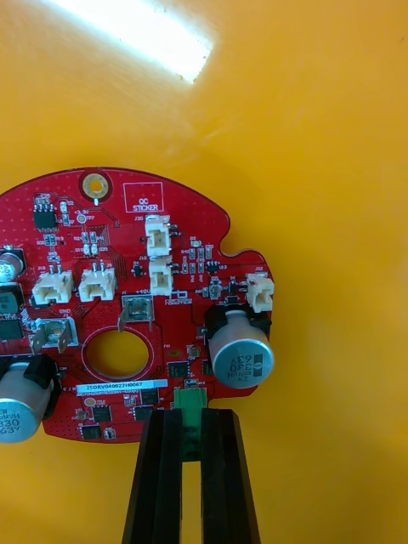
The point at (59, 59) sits 8.6 centimetres from the camera.
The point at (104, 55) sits 8.5 centimetres from the camera.
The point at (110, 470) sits 11.9 centimetres from the camera.
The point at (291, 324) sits 10.4 centimetres from the camera.
